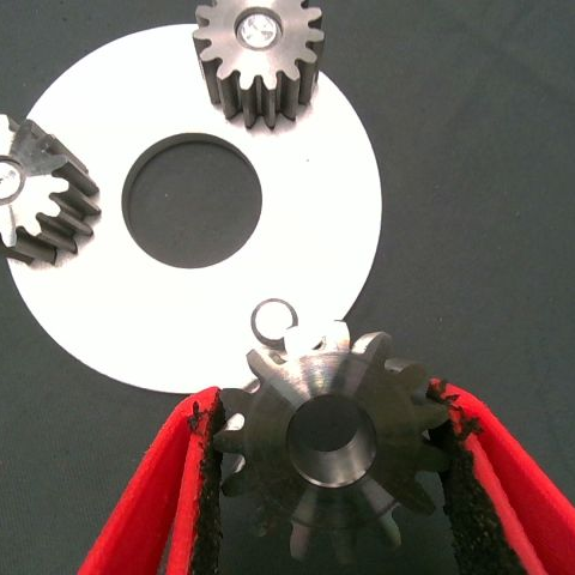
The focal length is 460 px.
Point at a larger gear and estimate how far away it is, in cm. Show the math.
Position in the image: (334, 485)
Endpoints: (225, 481), (446, 409)
Apparent size = √((446 - 225)² + (481 - 409)²) = 232 px
True size ≈ 4.1 cm
Distance = focal length · true size / apparent size = 460 · 4.1 / 232 = 8.1 cm
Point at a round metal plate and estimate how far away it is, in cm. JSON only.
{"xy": [156, 326], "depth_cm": 16.8}
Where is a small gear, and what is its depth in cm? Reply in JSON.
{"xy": [14, 188], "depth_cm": 14.6}
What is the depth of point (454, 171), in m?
0.188
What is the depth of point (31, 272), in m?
0.167
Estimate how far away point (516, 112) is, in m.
0.193
